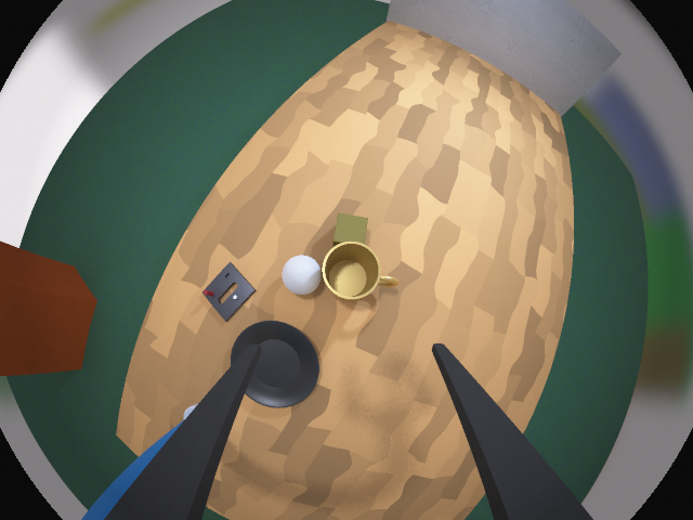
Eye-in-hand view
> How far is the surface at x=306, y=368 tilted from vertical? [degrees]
61 deg
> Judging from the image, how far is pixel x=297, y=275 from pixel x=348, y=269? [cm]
10 centimetres
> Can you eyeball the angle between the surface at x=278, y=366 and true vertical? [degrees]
90 deg
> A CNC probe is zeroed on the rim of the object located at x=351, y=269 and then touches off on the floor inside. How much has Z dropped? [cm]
9 centimetres
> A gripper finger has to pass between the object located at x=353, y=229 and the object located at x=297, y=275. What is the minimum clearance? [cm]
4 centimetres
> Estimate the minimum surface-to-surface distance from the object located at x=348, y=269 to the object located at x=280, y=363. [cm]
8 centimetres
